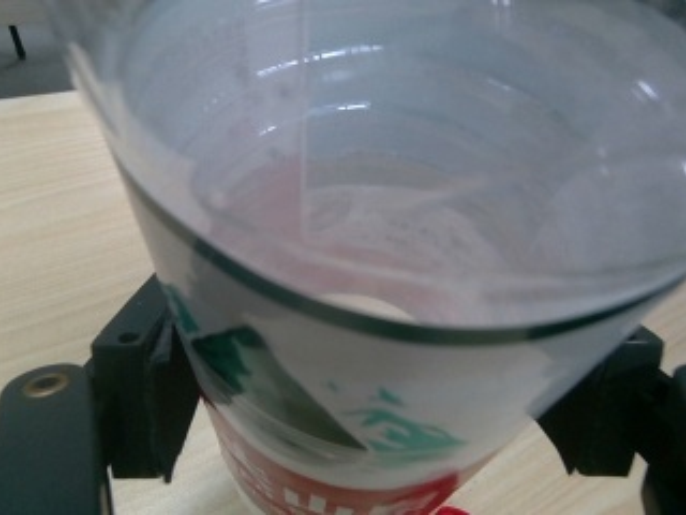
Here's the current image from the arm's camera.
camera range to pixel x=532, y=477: 183 mm.
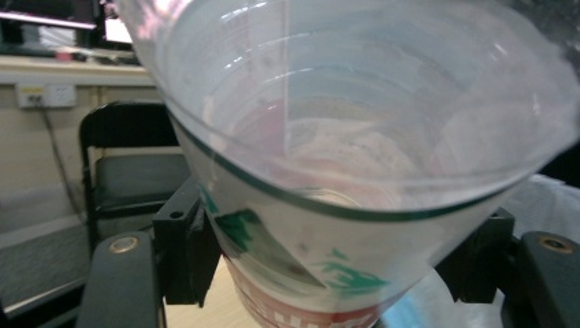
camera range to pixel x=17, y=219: 1423 mm.
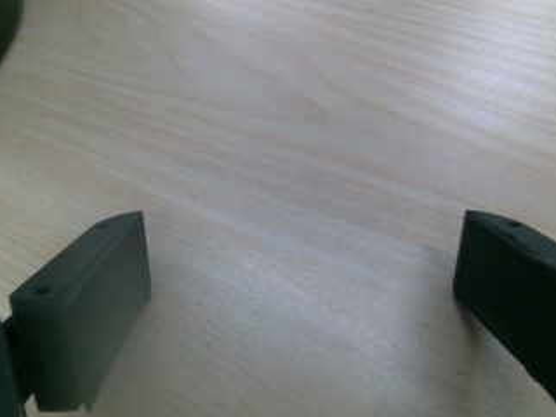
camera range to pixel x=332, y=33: 179 mm.
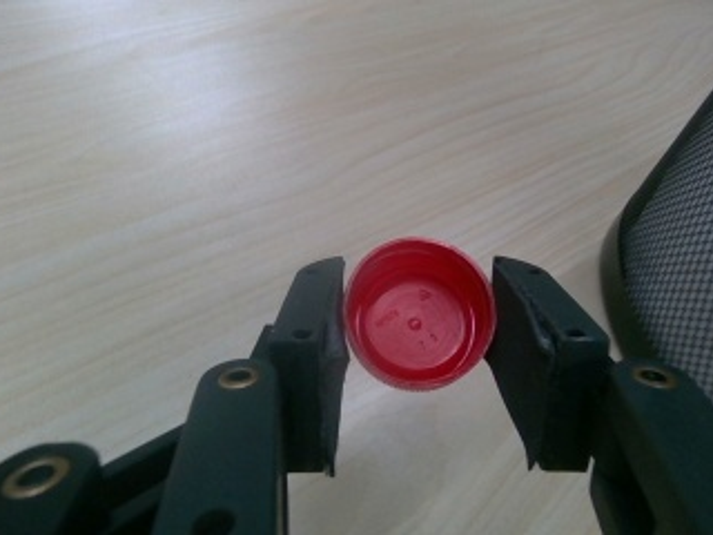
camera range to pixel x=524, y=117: 289 mm.
